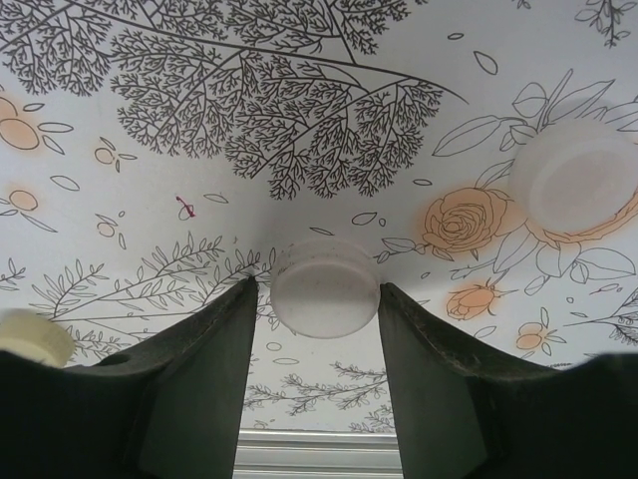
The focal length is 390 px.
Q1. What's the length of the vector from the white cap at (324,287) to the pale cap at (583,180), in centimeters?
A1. 8.4 centimeters

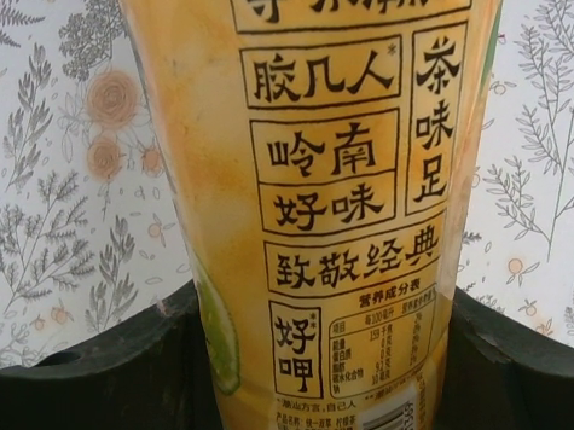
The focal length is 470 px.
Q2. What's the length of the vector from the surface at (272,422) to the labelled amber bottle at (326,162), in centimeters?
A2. 5.3 centimeters

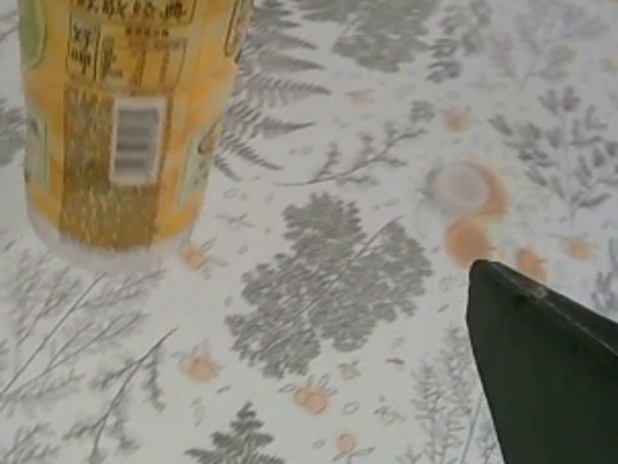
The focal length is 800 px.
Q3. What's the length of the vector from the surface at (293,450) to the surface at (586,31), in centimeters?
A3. 40.1 centimeters

